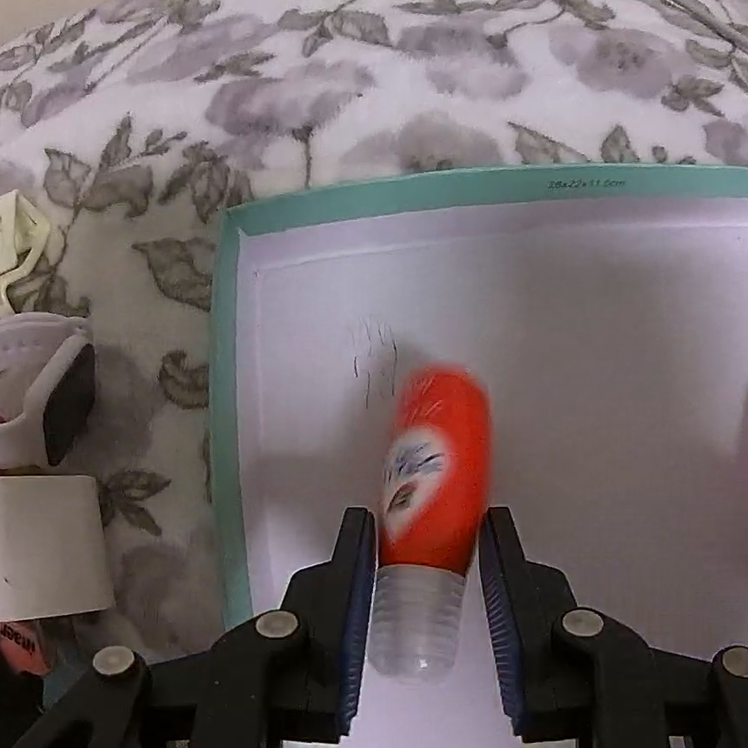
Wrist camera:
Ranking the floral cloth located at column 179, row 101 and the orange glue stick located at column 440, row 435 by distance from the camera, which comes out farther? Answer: the floral cloth
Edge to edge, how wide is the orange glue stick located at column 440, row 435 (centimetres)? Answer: 2.1 centimetres
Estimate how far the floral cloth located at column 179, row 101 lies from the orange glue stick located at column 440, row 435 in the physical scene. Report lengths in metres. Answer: 0.199 metres
